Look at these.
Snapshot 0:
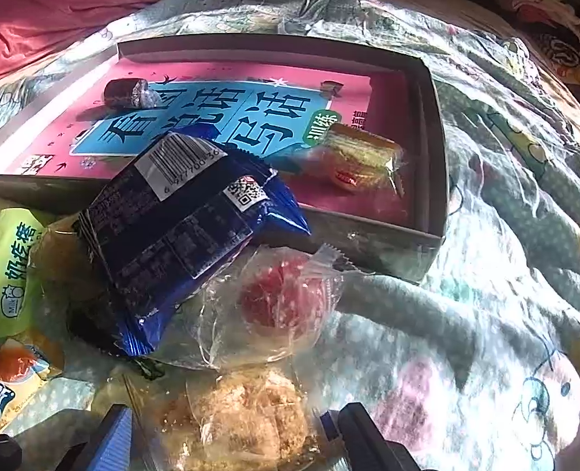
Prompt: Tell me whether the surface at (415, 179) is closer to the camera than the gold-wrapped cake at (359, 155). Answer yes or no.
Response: No

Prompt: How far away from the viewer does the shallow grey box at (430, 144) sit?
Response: 19.2 centimetres

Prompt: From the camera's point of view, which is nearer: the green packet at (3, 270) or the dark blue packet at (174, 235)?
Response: The dark blue packet

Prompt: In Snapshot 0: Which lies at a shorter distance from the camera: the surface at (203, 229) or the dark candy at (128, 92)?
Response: The surface at (203, 229)

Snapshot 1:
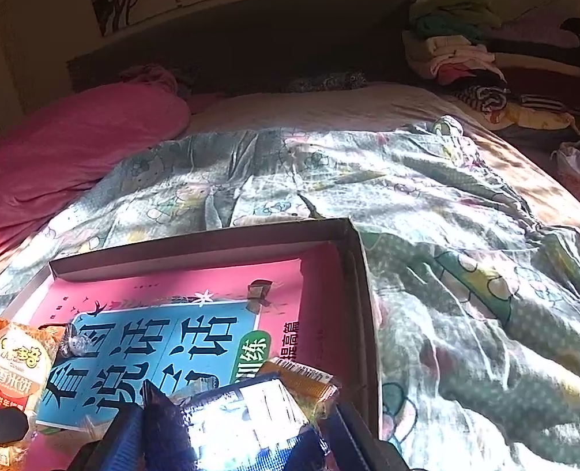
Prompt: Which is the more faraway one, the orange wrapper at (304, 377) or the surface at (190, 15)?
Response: The surface at (190, 15)

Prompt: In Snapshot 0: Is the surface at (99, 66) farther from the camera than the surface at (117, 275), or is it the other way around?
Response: The surface at (99, 66)

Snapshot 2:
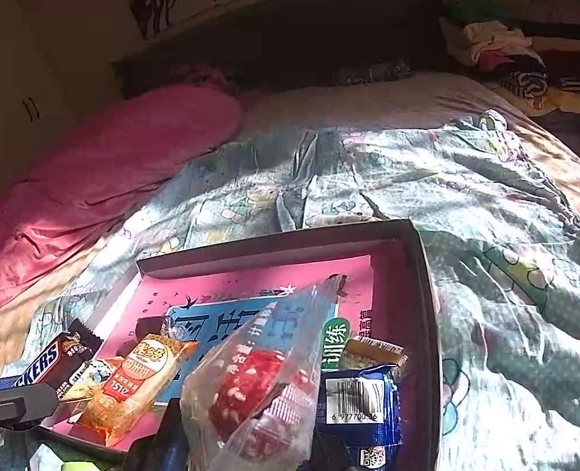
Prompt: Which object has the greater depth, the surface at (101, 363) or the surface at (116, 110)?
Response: The surface at (116, 110)

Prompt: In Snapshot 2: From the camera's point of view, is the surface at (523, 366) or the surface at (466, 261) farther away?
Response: The surface at (466, 261)

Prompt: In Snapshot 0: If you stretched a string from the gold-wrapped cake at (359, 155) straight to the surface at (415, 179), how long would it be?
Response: 4.7 centimetres

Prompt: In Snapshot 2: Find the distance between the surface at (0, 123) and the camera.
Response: 187.7 centimetres

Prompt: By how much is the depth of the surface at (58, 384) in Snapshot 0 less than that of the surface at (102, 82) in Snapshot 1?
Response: 190.1 centimetres

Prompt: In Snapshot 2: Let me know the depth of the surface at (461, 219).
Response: 34.8 centimetres

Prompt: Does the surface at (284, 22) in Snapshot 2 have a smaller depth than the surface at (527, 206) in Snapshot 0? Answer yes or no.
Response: No

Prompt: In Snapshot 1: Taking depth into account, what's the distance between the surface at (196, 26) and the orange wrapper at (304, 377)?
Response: 223.9 centimetres

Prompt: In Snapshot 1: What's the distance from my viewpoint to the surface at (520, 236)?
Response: 29.1 centimetres

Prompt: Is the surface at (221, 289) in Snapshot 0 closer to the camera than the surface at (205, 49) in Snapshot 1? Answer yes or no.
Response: Yes

